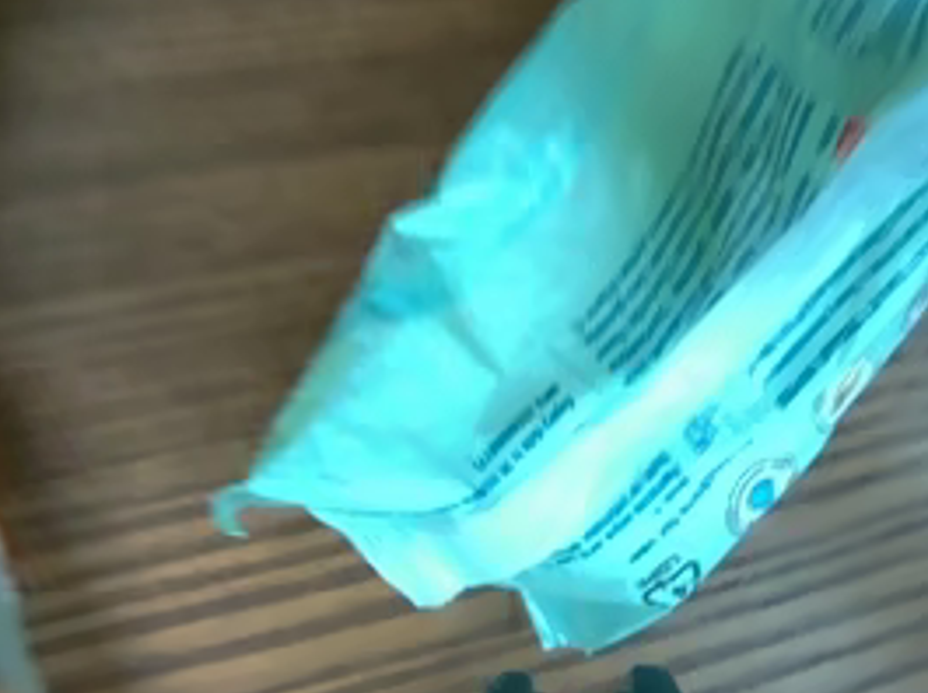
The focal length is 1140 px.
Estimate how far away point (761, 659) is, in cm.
20.3
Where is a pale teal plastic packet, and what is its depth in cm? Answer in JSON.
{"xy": [642, 295], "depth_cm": 13.5}
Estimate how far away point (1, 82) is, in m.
0.135
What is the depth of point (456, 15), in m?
0.154
